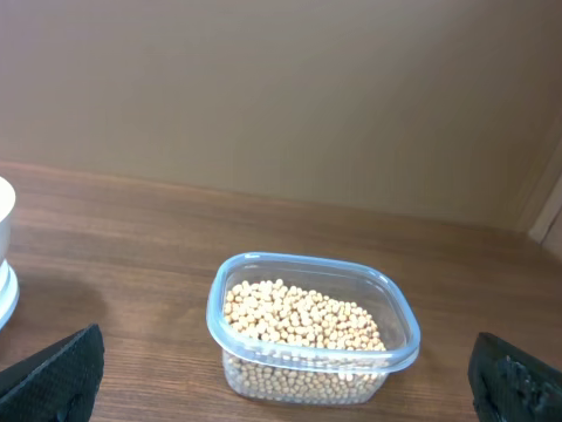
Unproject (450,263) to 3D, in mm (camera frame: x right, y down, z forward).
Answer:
(245, 75, 544)

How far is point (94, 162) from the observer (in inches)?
23.69

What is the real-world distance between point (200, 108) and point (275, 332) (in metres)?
0.400

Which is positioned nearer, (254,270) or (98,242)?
(254,270)

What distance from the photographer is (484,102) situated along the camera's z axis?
23.19 inches

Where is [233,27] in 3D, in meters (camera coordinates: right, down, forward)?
(-0.065, -0.253, 0.523)

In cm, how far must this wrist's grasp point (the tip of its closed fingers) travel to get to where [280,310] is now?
21.3

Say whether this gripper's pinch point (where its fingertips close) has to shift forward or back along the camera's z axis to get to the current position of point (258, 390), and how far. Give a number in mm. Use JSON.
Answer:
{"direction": "forward", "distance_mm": 188}

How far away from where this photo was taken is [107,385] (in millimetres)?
284

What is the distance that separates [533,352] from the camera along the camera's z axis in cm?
40.0

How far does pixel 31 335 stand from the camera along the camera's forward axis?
0.311 m

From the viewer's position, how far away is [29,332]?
0.314 meters

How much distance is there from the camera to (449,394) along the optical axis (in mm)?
330

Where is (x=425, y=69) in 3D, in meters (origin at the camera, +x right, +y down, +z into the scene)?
(0.217, -0.212, 0.562)

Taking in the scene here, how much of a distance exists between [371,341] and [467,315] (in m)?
0.184

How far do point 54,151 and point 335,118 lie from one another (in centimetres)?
43.9

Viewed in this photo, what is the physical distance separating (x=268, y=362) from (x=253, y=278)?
100 mm

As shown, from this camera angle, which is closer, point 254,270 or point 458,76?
point 254,270

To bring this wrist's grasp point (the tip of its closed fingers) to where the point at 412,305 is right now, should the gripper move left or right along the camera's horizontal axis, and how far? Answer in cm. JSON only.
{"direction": "right", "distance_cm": 15.2}

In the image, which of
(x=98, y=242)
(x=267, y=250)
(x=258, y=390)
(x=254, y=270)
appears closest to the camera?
(x=258, y=390)

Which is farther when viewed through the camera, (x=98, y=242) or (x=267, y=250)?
(x=267, y=250)

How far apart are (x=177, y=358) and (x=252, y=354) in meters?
0.100

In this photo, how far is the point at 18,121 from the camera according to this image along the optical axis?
0.567 m

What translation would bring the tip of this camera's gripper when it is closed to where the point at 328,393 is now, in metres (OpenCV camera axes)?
(0.034, 0.101, 0.186)

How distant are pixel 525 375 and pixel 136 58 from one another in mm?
582

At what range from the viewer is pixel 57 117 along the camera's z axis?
568 mm

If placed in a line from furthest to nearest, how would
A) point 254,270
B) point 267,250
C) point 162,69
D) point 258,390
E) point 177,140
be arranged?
1. point 177,140
2. point 162,69
3. point 267,250
4. point 254,270
5. point 258,390
